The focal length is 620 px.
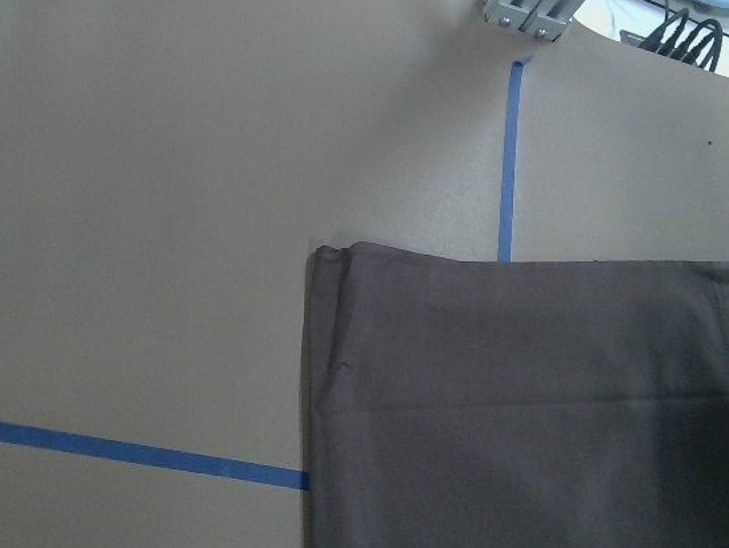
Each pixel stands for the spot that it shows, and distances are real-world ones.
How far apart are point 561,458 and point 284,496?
183mm

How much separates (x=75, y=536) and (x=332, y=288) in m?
0.20

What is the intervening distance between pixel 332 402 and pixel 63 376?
15.6 centimetres

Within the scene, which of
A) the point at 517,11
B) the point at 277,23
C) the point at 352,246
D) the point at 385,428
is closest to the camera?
the point at 385,428

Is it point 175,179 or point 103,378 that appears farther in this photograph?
point 175,179

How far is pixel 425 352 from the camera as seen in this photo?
40.8 cm

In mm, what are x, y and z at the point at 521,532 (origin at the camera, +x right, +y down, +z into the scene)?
(97, 160, 388)

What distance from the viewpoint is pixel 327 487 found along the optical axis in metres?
0.36

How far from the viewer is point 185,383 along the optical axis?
0.36 metres

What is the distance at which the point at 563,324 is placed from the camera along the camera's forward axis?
0.44m

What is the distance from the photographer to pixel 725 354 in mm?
474

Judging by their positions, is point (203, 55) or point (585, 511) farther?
point (203, 55)

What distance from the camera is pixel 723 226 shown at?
20.32 inches

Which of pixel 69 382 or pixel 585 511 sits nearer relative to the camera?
pixel 69 382

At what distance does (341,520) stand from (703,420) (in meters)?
0.27

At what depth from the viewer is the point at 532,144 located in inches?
19.26

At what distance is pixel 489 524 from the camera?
0.38 meters

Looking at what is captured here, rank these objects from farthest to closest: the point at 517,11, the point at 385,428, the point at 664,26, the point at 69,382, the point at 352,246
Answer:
the point at 664,26
the point at 517,11
the point at 352,246
the point at 385,428
the point at 69,382

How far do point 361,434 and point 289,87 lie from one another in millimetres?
248

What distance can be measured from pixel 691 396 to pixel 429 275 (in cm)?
21.1

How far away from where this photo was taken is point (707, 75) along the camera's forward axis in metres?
0.57

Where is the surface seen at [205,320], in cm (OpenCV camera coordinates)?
(-9.7, 2.9, 37.8)

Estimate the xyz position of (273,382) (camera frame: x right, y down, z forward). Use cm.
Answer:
(-5.5, 6.6, 37.7)
